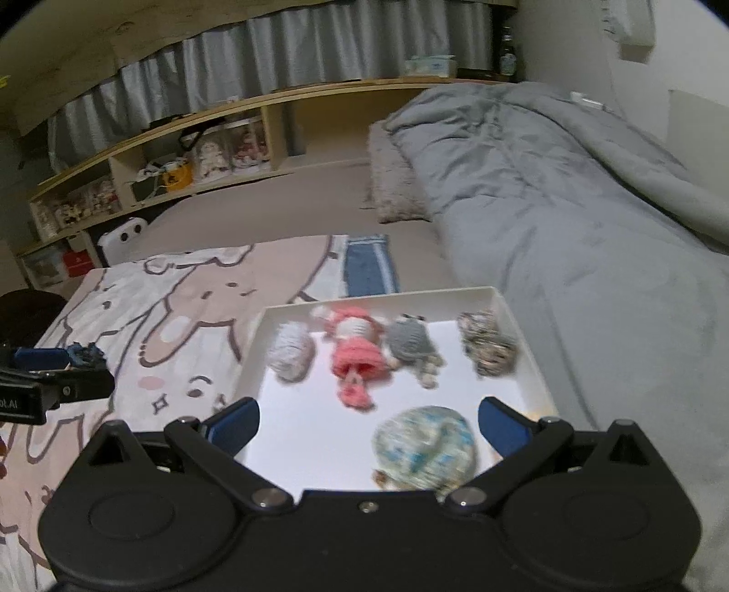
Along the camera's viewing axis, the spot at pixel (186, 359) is 45 centimeters out.
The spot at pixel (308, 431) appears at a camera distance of 34 centimeters.
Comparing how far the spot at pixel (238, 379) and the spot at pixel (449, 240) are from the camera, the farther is the spot at pixel (449, 240).
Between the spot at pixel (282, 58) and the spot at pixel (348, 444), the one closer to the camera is the spot at pixel (348, 444).
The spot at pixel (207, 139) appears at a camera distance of 107 centimeters.
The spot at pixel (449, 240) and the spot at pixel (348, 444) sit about 39 centimeters from each other.
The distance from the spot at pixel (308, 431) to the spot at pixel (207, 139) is 122 centimeters.
